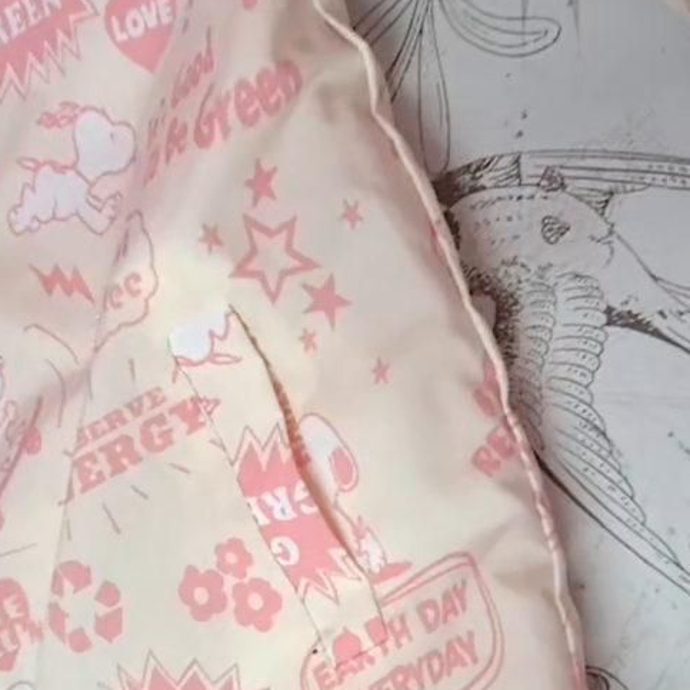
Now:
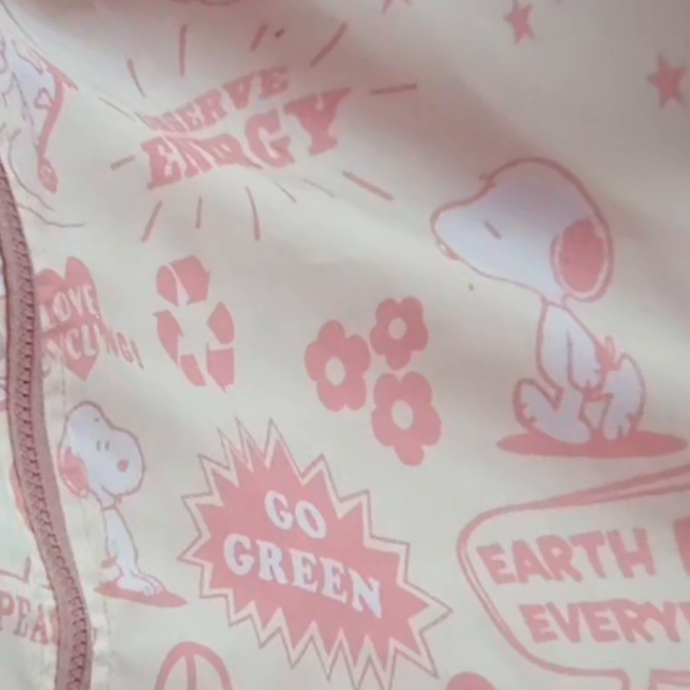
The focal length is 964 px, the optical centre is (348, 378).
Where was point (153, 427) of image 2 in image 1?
out of view
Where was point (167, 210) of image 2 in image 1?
out of view
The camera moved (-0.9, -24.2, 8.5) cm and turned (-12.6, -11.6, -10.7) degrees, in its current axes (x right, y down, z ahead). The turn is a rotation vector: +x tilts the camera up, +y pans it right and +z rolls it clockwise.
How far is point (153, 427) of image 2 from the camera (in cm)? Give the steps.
Same point in image 1: out of view, so can't triangulate
Depth by eye ≈ 24.9 cm
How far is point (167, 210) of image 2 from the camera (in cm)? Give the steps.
Same point in image 1: out of view, so can't triangulate
Depth by eye ≈ 22.2 cm
